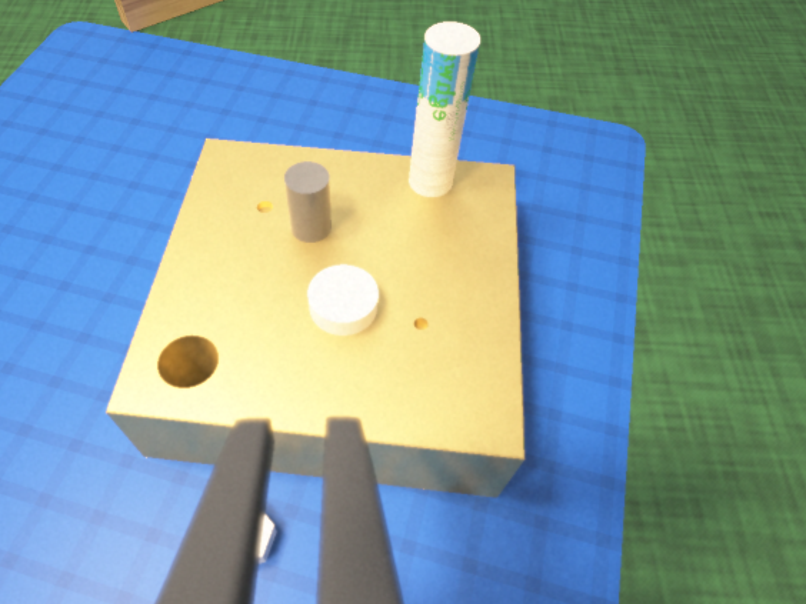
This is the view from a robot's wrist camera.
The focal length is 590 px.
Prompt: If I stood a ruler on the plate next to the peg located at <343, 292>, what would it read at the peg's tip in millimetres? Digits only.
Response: 9

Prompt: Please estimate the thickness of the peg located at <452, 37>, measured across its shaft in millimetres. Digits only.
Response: 19

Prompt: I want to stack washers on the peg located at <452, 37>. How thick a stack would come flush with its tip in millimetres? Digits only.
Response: 65

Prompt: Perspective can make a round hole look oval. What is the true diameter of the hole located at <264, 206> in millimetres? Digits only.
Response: 7

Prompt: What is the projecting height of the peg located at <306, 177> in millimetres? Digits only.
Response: 27

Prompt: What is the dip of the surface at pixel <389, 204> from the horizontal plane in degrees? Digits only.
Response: 0

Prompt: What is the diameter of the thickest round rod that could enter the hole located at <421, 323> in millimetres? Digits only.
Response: 5

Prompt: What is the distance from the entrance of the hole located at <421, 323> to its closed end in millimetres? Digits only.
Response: 6

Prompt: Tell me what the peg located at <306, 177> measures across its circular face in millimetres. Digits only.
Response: 17

